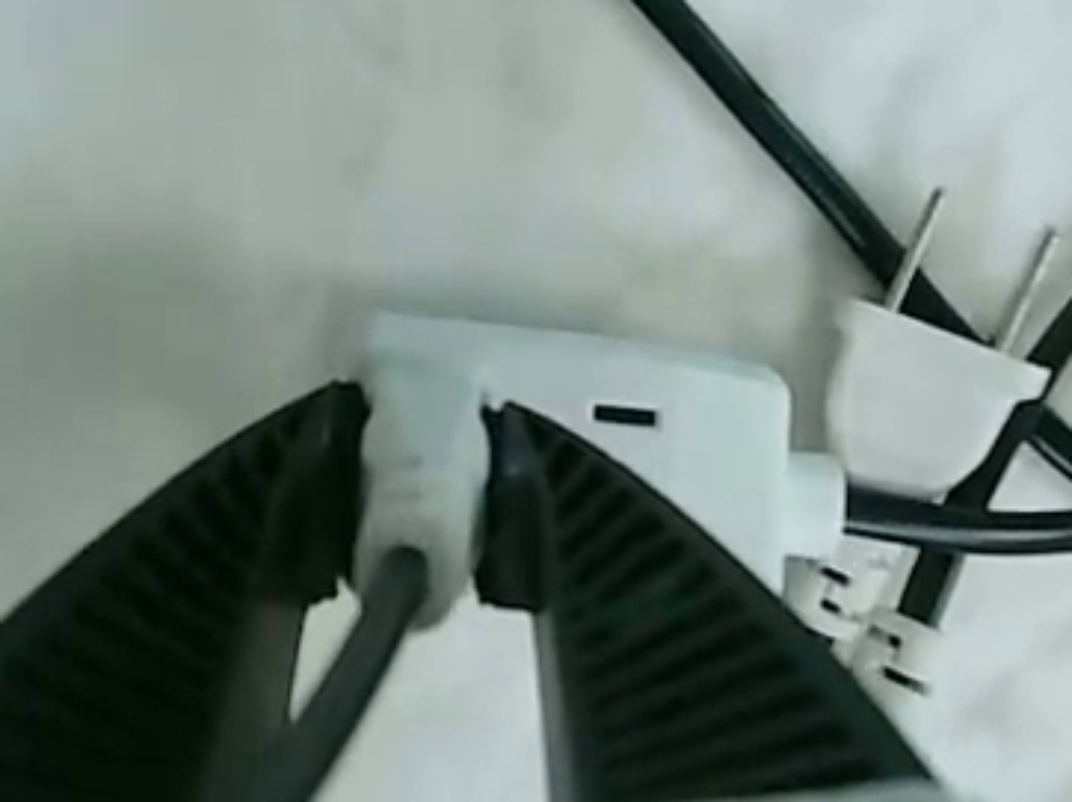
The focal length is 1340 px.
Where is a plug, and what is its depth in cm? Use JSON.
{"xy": [919, 398], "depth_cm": 15.0}
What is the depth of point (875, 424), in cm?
15.1
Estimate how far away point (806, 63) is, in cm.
14.8
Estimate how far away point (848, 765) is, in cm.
8.5
